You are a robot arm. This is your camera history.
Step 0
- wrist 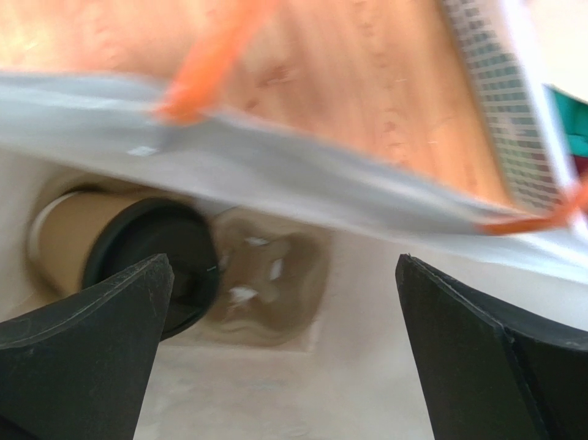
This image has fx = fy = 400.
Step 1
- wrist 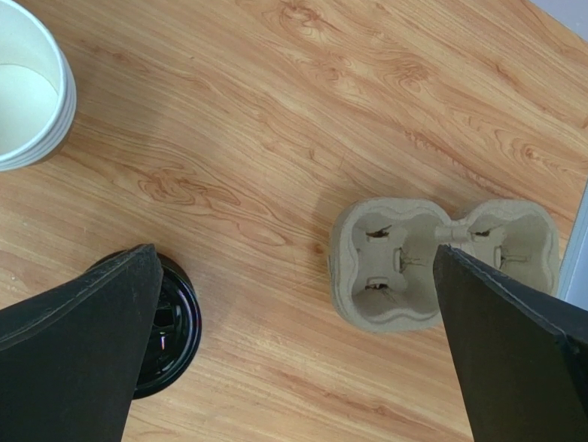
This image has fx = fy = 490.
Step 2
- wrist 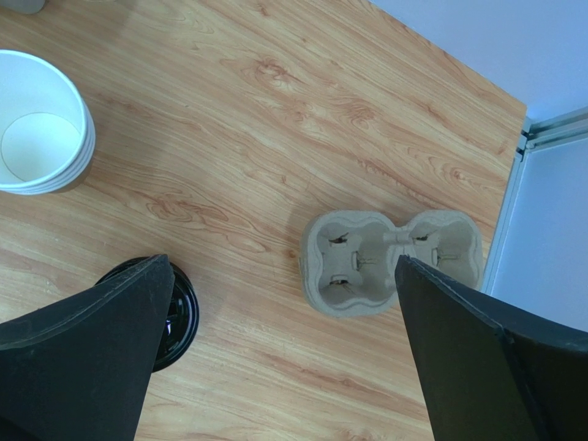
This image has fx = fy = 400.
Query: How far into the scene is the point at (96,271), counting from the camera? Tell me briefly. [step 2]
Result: Somewhere near 14.6 inches.
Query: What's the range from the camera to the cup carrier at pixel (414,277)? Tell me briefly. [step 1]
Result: Maybe 16.5 inches.
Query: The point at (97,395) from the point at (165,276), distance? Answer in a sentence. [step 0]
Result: My estimate is 2.1 inches.
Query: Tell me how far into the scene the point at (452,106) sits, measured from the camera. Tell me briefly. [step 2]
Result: Estimated at 20.9 inches.
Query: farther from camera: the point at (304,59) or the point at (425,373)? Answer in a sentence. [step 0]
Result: The point at (304,59) lies farther out.
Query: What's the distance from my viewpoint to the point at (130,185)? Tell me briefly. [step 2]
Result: Close to 15.2 inches.
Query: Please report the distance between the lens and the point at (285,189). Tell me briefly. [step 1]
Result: Close to 16.6 inches.
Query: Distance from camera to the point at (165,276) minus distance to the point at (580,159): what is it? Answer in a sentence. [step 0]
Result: I'd say -5.7 inches.
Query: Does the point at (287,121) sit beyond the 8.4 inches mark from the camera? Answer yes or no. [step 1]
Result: Yes
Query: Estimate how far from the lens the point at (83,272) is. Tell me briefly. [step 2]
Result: Close to 14.4 inches.
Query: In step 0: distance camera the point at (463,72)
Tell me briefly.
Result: Around 14.8 inches.
